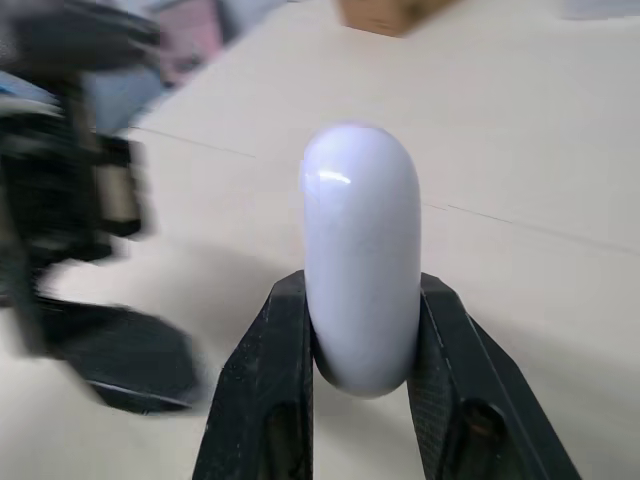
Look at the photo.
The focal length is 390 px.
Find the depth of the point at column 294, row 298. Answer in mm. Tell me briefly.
The point at column 294, row 298 sits 76mm from the camera.
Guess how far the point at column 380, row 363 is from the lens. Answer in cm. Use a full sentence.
The distance between the lens and the point at column 380, row 363 is 6.9cm.
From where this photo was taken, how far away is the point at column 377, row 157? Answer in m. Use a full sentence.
The camera is separated from the point at column 377, row 157 by 0.066m.
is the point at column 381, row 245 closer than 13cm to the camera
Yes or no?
yes
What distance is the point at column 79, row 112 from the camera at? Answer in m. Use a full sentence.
The point at column 79, row 112 is at a depth of 0.126m.
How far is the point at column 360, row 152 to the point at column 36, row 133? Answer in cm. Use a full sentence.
The distance separating the point at column 360, row 152 and the point at column 36, row 133 is roughly 11.3cm.
